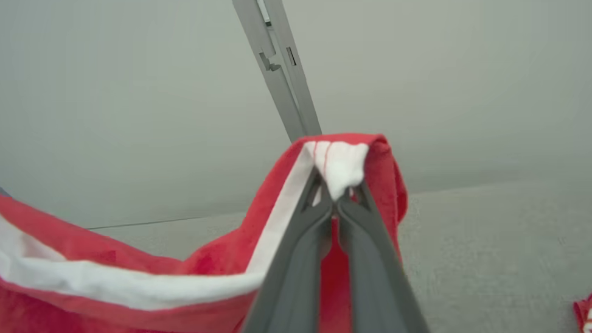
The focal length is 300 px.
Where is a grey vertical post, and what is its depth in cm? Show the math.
Pixel: (263, 34)
Opposite edges: (246, 34), (287, 19)
Apparent span = sqrt((287 - 246)^2 + (34 - 19)^2) = 44 px
Real span ≈ 8.0 cm
Distance = focal length * real span / apparent span = 300 * 8.0 / 44 = 54.5 cm
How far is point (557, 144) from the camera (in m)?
0.595
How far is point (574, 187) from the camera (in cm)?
35.2
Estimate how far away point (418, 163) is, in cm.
67.1
